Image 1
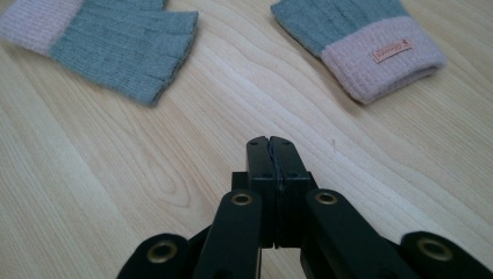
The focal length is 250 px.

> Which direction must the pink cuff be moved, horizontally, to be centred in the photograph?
left
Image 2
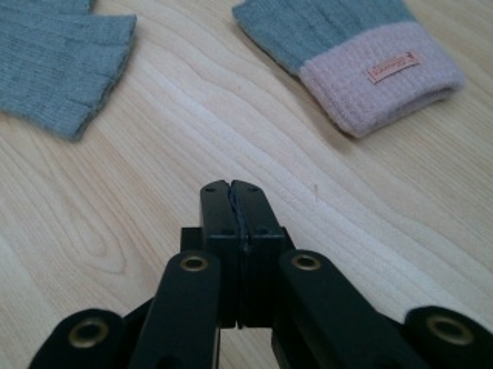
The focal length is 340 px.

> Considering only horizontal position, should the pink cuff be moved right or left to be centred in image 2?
left
